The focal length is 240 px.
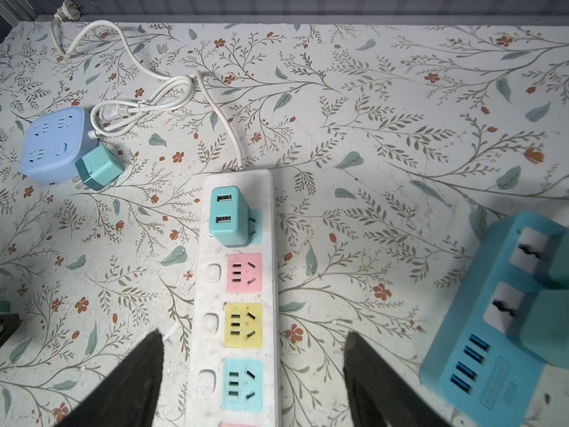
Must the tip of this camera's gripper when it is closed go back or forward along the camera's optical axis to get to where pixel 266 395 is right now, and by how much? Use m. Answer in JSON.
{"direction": "forward", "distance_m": 0.099}

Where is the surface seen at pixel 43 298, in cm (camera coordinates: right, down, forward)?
(-29.1, 9.7, 25.6)

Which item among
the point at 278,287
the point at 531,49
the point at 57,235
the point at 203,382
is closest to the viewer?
the point at 203,382

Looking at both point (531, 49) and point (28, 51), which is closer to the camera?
point (531, 49)

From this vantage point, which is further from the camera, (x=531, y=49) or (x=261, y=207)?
(x=531, y=49)

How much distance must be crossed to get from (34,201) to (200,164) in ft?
0.828

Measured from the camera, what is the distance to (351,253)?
0.832 ft

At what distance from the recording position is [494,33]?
1.063 ft

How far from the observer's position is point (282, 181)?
28.3cm

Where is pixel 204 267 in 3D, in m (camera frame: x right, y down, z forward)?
(-0.079, 0.049, 0.227)

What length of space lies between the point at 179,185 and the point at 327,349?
236 mm

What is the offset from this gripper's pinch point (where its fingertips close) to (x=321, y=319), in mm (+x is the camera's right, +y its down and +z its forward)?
(47, 45, 142)

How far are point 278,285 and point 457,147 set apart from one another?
23.5 centimetres

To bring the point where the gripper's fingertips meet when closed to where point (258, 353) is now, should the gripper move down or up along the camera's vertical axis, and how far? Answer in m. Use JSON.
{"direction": "down", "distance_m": 0.062}

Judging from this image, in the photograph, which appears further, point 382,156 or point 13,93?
point 13,93

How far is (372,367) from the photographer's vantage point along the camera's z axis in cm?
8.0

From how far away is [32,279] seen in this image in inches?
10.40

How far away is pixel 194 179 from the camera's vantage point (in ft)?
0.957

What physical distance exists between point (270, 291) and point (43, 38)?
0.641 m

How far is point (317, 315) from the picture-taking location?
23.8 centimetres

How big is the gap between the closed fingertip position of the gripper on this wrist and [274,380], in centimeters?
12.9

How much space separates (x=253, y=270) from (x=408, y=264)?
14.9 cm

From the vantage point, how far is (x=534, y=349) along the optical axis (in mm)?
181

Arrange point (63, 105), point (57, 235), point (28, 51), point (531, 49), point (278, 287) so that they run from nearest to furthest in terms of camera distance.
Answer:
point (278, 287) < point (57, 235) < point (531, 49) < point (63, 105) < point (28, 51)

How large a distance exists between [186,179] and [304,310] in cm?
20.1

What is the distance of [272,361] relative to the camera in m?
0.201

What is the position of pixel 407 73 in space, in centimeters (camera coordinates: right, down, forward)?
(14.9, -16.3, 31.6)
